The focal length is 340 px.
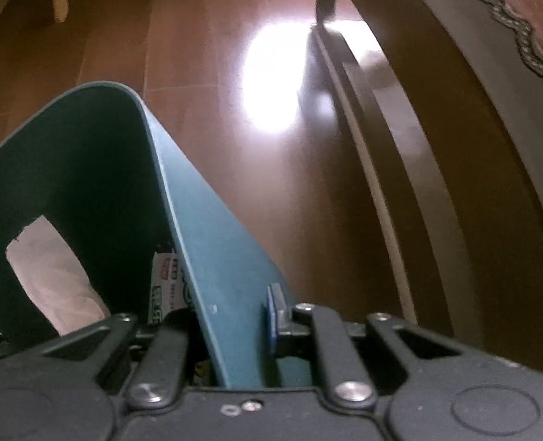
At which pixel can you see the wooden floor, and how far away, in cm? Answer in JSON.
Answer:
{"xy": [186, 33], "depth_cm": 62.6}

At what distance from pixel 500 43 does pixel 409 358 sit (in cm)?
30.4

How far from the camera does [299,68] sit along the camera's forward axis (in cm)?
62.1

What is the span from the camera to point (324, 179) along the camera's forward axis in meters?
0.527

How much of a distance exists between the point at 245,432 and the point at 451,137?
14.70 inches

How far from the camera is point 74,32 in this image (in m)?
0.596

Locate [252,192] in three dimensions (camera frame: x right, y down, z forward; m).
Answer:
(-0.027, -0.041, 0.497)

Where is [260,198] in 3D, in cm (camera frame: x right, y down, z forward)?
(-1.6, -3.2, 49.5)

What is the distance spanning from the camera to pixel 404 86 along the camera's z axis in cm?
40.8

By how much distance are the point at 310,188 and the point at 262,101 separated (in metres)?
0.181

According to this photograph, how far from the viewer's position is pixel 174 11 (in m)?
0.656

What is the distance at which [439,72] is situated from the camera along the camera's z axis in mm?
337

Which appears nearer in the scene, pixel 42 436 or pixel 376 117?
pixel 42 436

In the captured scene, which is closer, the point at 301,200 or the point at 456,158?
the point at 456,158

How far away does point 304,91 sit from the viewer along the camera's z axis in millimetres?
596

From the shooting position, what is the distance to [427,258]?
0.433m

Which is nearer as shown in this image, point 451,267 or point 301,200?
point 451,267

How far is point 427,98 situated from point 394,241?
0.664 ft
